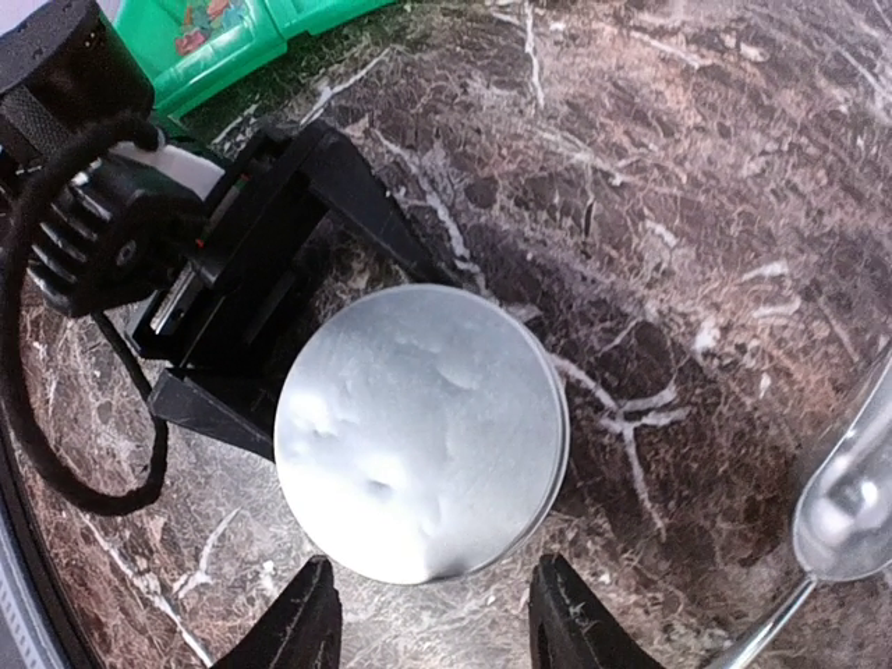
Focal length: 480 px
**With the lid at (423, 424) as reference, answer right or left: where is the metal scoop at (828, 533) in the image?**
Right.

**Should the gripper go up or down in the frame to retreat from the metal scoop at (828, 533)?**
Up.

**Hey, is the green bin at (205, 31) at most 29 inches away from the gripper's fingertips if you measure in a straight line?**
Yes.

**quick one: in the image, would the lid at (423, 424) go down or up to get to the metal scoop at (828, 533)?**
Down.

